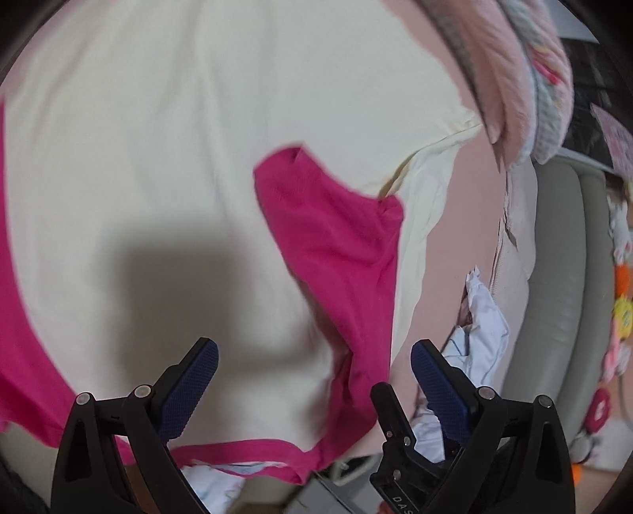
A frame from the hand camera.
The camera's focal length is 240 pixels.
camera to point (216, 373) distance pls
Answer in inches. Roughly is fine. 6in, roughly.
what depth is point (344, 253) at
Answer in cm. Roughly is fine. About 18cm.
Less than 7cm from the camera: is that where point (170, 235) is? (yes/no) no
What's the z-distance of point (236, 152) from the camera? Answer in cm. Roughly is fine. Its depth is about 14cm.
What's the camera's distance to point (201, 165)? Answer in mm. I'd say 124mm.
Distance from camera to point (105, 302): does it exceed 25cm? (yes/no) no
